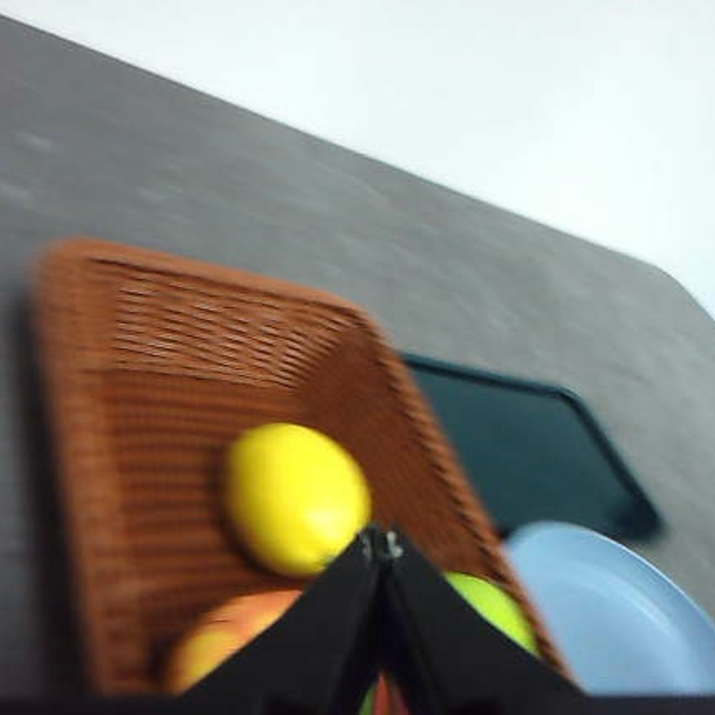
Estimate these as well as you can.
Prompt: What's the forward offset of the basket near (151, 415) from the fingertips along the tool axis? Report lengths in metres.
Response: 0.234

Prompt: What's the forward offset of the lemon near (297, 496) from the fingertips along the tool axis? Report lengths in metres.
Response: 0.170

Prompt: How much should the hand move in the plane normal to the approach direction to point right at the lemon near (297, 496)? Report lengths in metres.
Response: left: 0.035; down: 0.079

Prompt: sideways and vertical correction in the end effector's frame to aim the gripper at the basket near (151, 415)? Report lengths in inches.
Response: left: 4.5; down: 2.7

